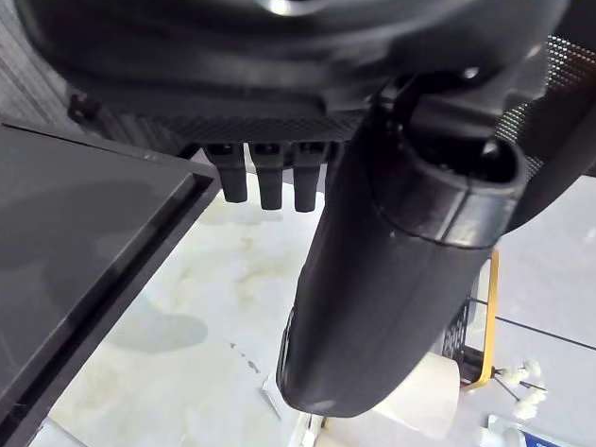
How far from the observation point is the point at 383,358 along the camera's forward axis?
0.193 feet

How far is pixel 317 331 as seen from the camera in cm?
6.0

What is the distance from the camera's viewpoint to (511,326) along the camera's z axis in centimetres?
63.6

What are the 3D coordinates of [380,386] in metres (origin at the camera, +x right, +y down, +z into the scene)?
(0.020, 0.039, 0.067)

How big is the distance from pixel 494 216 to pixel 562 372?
32.24 inches

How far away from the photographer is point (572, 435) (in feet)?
1.650

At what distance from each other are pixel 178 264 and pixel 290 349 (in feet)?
0.599

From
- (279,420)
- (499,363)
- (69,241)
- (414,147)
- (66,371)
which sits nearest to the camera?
(414,147)

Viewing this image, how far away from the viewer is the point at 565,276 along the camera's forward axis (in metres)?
0.698

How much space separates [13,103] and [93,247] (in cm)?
60.7

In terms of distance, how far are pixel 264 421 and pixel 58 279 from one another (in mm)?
199

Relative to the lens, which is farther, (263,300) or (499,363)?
(499,363)

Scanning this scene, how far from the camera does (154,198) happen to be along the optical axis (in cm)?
28.2

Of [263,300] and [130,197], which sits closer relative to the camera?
[263,300]

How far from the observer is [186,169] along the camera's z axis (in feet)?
1.002

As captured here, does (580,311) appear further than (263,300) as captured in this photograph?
Yes

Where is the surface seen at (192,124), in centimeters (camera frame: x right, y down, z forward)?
(-2.6, -2.4, 7.2)

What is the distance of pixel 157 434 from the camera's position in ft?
0.525

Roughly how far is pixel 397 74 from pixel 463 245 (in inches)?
1.12

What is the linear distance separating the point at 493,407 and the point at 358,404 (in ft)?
2.196

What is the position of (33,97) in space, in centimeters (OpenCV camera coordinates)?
(-56.5, -26.8, 64.4)

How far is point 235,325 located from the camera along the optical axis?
19.5 centimetres

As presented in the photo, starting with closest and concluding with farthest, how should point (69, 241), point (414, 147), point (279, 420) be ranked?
1. point (414, 147)
2. point (279, 420)
3. point (69, 241)
